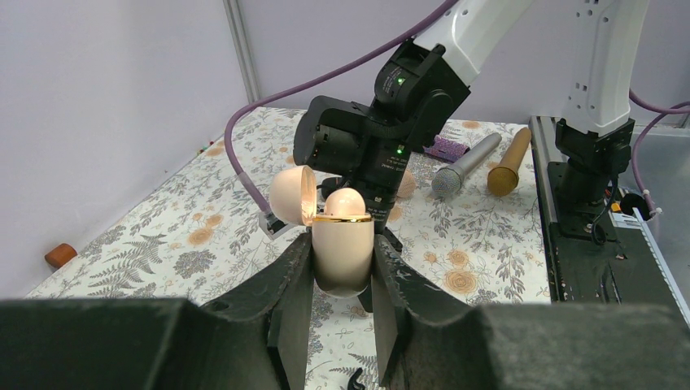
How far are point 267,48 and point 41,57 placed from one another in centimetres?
51.4

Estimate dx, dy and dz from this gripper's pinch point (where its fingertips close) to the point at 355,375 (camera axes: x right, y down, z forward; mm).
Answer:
(11, 170, 221)

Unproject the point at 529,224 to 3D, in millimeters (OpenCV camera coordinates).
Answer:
(282, 40, 537)

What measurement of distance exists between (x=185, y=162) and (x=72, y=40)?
12.43 inches

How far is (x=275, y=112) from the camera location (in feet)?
3.155

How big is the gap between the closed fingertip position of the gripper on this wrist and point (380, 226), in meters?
0.235

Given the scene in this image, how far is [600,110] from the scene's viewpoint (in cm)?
43.5

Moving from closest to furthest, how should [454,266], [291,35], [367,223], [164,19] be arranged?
[367,223] < [454,266] < [164,19] < [291,35]

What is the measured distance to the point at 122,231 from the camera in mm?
605

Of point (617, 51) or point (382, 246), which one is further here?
point (617, 51)

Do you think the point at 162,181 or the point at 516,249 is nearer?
the point at 516,249

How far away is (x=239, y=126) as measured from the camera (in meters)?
0.910

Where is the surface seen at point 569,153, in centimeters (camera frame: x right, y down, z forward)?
(32.8, -6.7, 51.0)

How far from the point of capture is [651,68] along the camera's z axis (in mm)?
694

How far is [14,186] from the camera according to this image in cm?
49.3

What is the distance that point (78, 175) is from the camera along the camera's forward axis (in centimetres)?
57.6

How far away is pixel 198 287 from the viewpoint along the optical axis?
0.492 metres

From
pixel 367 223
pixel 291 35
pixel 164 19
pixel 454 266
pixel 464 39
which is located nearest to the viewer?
pixel 367 223

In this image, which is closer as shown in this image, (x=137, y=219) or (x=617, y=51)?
(x=617, y=51)

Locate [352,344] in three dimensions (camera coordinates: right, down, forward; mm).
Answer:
(7, 170, 405)

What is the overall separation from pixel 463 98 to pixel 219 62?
0.723m

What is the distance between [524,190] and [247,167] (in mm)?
537

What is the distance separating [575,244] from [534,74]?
0.445m

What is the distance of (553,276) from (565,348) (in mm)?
513

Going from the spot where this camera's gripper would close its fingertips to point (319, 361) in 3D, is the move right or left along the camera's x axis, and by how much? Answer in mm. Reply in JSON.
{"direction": "left", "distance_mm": 28}

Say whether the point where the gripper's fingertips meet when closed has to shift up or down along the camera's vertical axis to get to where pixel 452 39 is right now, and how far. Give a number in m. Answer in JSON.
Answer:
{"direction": "up", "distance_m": 0.160}

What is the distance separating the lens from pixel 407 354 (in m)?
0.062
